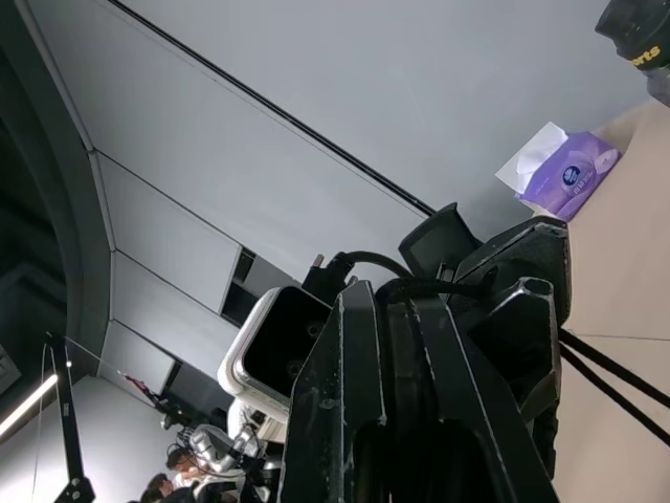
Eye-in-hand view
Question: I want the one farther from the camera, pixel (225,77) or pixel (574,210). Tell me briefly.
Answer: Pixel (225,77), I'd say.

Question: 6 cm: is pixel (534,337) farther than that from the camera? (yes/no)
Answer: Yes

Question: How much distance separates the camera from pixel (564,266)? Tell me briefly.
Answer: About 11.4 cm from the camera.

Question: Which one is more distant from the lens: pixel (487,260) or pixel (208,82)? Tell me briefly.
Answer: Probably pixel (208,82).

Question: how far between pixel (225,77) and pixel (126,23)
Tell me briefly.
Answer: roughly 42.8 cm

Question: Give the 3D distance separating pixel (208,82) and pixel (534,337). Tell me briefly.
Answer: About 163.1 cm.

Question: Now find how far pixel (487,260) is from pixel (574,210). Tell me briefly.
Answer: Around 56.6 cm.

